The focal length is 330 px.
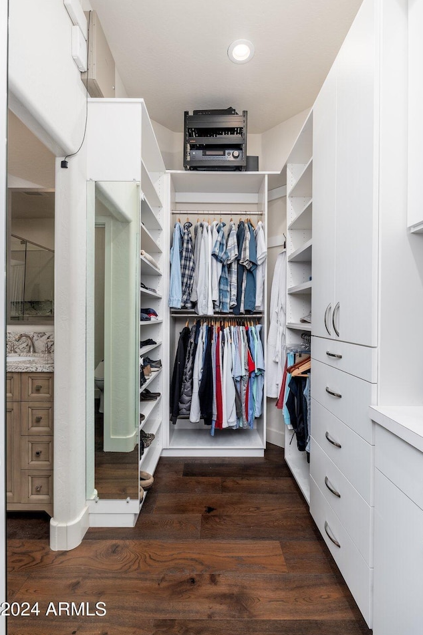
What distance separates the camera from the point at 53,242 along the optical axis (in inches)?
78.1

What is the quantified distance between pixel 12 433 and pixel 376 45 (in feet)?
7.89

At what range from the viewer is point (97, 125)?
70.8 inches

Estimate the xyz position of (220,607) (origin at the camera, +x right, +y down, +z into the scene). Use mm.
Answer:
(37, 1126, 1301)

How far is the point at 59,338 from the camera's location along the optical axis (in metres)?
1.66

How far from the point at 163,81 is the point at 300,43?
37.8 inches

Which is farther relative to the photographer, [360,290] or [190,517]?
[190,517]

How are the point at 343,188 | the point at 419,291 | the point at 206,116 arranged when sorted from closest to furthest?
1. the point at 419,291
2. the point at 343,188
3. the point at 206,116

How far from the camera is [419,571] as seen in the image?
887 millimetres

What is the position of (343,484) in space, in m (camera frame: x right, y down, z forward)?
(0.55, 0.69, 1.38)

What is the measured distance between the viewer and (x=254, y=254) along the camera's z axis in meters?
2.68

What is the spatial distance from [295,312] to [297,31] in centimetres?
180

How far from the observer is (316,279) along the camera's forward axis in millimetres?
1808

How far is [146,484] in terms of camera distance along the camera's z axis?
2.02 meters

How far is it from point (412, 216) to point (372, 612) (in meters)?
1.35

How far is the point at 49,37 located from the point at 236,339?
6.77ft

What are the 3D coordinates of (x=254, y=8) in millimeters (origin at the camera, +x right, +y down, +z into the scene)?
(241, -1713, 1853)

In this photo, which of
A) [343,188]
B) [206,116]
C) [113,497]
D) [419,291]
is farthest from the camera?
[206,116]

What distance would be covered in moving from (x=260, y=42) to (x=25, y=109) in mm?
1600

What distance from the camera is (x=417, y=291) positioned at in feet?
3.83

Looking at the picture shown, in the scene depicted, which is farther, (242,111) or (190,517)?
(242,111)

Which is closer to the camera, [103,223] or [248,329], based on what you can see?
[103,223]

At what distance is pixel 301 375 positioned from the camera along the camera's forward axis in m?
2.21
